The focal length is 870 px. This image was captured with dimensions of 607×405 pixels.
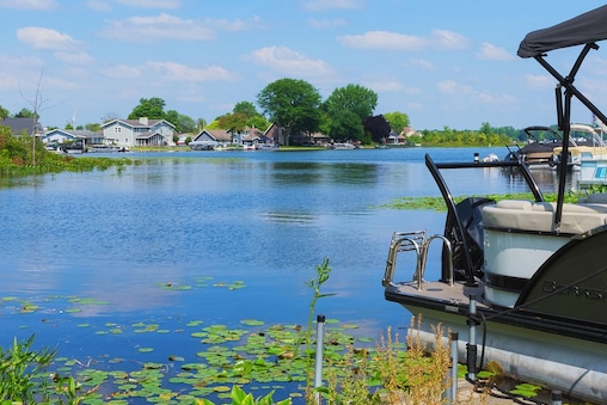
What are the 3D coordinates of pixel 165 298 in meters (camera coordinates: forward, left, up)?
(15.07, 2.37, -1.63)

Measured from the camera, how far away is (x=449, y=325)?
9.16 m

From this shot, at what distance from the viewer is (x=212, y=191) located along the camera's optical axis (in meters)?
44.3

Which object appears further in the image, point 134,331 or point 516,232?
point 134,331

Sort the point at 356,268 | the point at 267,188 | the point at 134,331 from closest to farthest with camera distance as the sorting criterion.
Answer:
the point at 134,331 → the point at 356,268 → the point at 267,188

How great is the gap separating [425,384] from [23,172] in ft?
190

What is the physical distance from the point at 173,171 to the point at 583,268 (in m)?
62.3

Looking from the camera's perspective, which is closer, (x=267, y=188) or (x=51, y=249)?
(x=51, y=249)

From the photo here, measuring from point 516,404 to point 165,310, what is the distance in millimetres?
8063

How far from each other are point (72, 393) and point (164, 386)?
129 cm

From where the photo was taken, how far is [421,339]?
9.14 metres

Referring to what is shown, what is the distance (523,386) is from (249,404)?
2.72 meters

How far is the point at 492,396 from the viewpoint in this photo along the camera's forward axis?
7.26m

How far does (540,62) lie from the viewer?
7.51 meters

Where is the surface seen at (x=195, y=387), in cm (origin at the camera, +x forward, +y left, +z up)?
(929, 114, -194)

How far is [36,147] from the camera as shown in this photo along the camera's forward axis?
71.5 m

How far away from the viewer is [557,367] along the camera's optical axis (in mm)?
8001

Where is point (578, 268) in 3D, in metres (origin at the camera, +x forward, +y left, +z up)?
(7.54, -2.38, -0.56)

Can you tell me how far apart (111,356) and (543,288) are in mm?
5510

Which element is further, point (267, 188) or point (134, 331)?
point (267, 188)

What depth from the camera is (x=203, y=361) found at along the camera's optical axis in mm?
10495

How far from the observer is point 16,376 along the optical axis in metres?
8.03

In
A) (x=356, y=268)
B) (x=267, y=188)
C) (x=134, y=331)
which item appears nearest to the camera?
(x=134, y=331)
